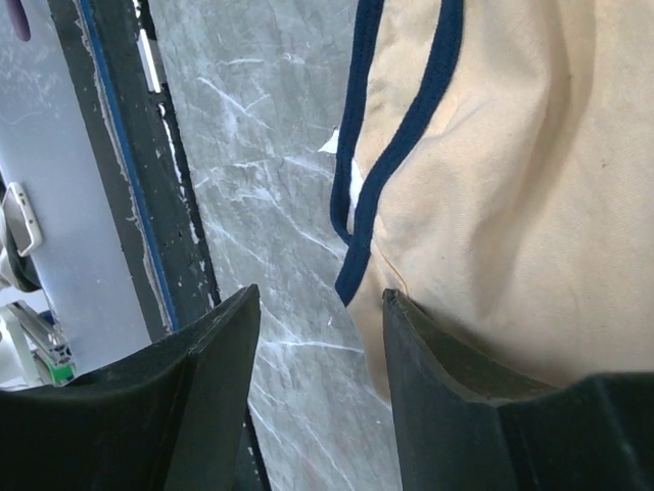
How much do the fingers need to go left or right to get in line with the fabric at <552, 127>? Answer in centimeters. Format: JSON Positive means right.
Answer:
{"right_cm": 5.5}
